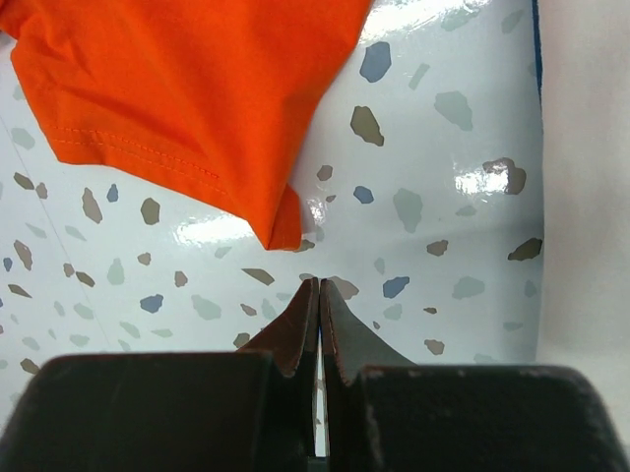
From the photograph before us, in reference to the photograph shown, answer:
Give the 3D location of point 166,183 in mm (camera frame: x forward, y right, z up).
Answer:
(193, -78, 29)

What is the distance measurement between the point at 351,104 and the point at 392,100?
0.017 m

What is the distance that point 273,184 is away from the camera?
154 millimetres

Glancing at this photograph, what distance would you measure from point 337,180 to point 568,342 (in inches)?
4.43

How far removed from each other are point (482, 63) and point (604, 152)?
6.4cm

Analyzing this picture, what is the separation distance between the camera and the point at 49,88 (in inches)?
7.15

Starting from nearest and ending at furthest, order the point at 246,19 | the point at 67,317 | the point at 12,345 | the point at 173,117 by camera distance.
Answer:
the point at 246,19, the point at 173,117, the point at 67,317, the point at 12,345

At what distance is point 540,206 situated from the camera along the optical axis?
163 millimetres

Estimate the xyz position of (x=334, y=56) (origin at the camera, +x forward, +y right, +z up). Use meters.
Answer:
(0.151, 0.004, 0.073)

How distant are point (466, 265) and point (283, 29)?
128 mm

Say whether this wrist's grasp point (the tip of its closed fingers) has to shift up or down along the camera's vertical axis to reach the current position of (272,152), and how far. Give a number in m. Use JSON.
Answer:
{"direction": "up", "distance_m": 0.053}

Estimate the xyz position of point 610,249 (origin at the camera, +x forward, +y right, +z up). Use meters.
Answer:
(0.116, 0.088, -0.002)

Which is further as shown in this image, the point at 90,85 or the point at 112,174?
the point at 112,174

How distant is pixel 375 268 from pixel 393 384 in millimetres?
162

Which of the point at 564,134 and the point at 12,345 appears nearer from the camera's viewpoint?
the point at 564,134

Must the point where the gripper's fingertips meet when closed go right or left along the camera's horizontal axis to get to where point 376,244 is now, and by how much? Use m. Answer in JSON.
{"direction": "right", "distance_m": 0.027}

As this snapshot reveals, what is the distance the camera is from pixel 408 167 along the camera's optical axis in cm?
17.1

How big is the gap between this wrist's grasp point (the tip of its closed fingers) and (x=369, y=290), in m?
0.055

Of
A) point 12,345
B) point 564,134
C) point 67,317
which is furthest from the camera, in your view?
point 12,345

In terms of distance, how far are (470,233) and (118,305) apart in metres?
0.213

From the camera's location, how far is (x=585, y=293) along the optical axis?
126 millimetres

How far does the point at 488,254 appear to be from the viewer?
0.176 metres

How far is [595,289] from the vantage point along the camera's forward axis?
0.124 metres

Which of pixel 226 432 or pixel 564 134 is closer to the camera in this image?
pixel 226 432

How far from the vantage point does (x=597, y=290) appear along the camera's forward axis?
0.124m

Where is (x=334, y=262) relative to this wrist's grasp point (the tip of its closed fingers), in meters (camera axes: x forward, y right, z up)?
(0.047, 0.007, 0.008)

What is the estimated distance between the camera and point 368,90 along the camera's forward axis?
163 millimetres
